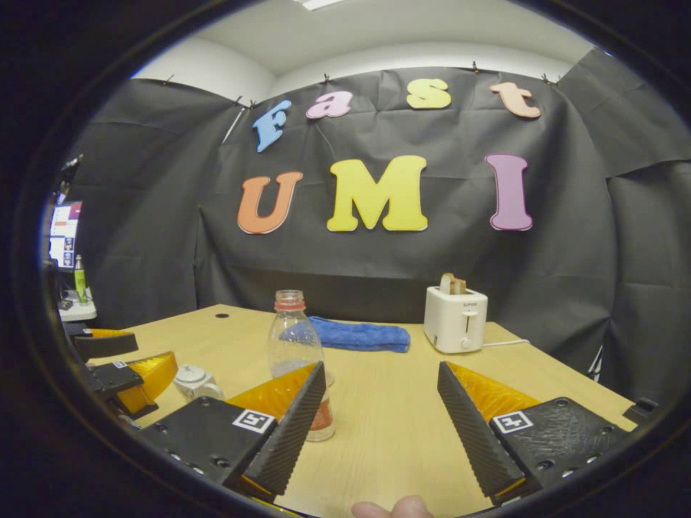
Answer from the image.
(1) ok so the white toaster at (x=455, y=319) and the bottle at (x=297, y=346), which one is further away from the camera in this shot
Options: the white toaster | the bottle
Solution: the white toaster
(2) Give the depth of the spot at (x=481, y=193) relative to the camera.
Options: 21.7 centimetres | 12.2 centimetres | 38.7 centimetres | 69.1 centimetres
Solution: 69.1 centimetres
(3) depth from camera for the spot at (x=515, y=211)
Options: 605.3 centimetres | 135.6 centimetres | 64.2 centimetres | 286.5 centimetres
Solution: 64.2 centimetres
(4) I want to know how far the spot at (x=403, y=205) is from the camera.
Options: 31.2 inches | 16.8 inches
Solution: 31.2 inches
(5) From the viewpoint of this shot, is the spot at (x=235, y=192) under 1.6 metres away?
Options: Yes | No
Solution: Yes
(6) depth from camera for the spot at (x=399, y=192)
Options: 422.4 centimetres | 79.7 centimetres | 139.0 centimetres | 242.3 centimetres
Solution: 79.7 centimetres
